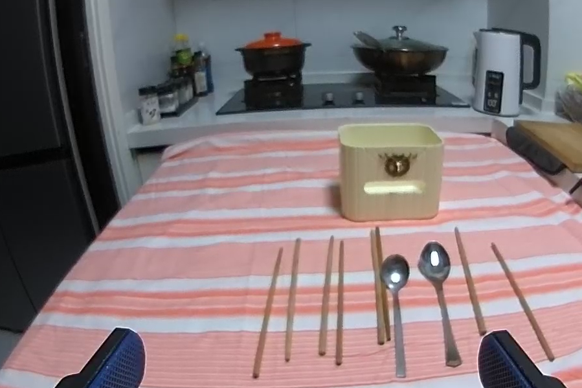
Estimate the cream utensil box seen at x=390, y=174's real width, not how big it looks in the image. I need it in centimetres. Roughly is fine. Don't use digits.
Sixteen centimetres

please estimate depth for the cream utensil box seen at x=390, y=174
I need it in centimetres. Roughly is fine. Don't use digits.
Fifty-nine centimetres

Estimate depth: the thin brown wooden chopstick seen at x=469, y=276. I need it in centimetres. Roughly is fine. Don't use digits.
Forty-eight centimetres

